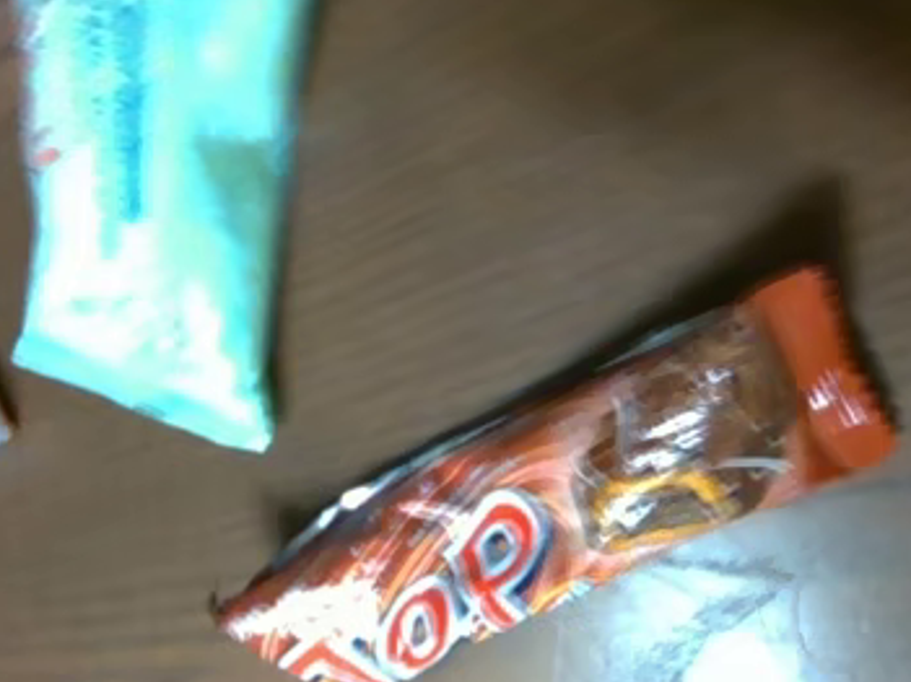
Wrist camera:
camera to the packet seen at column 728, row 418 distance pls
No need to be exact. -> 17 centimetres.
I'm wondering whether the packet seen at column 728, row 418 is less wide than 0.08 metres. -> Yes.
